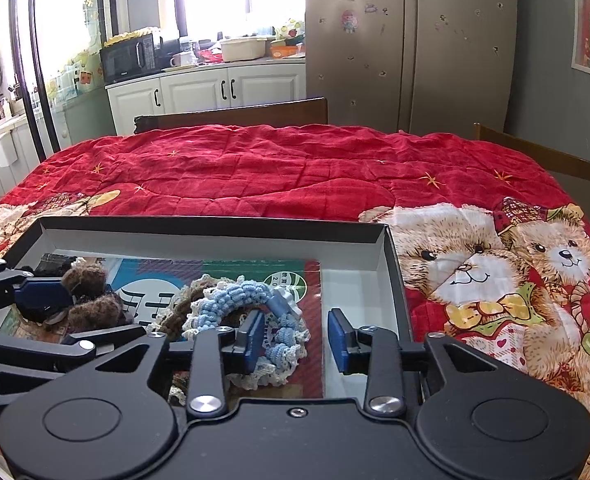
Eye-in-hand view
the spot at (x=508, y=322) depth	16.0 cm
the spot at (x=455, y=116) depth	109.9 cm
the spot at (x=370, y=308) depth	18.0 cm
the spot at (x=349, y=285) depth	19.7 cm
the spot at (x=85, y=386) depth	5.2 cm
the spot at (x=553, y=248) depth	21.8 cm
